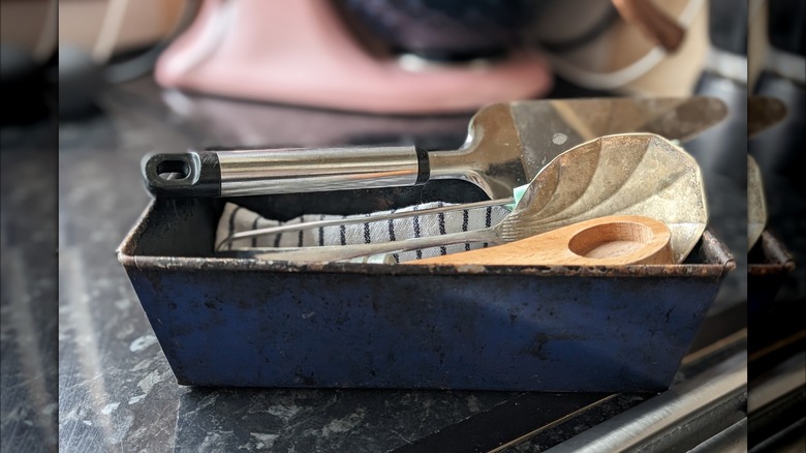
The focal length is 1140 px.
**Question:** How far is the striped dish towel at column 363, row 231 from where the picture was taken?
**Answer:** 51.0 cm

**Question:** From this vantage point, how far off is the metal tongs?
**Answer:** 49.0 cm

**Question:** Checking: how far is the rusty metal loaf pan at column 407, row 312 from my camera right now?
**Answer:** 45.4 cm

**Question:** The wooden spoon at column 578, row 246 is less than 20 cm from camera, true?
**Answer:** No

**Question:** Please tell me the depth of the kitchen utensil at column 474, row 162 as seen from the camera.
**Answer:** 50.7 cm

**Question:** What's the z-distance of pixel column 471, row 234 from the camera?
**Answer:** 48.7 cm

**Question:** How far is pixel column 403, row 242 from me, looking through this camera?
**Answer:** 49.3 cm

